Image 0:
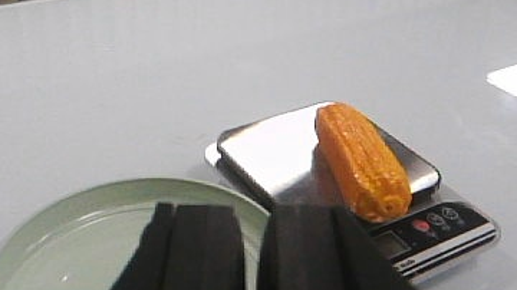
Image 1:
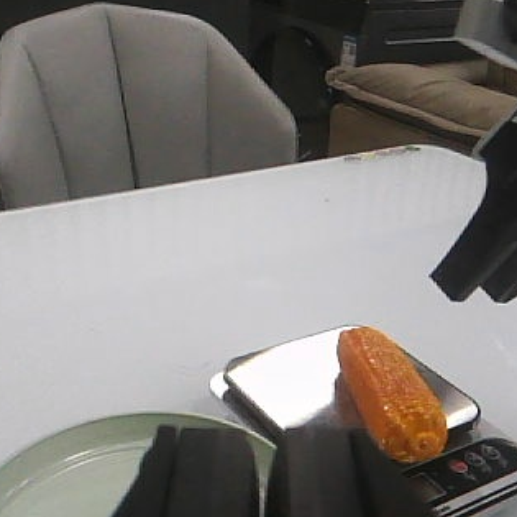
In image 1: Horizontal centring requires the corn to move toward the left.
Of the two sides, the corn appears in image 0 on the right.
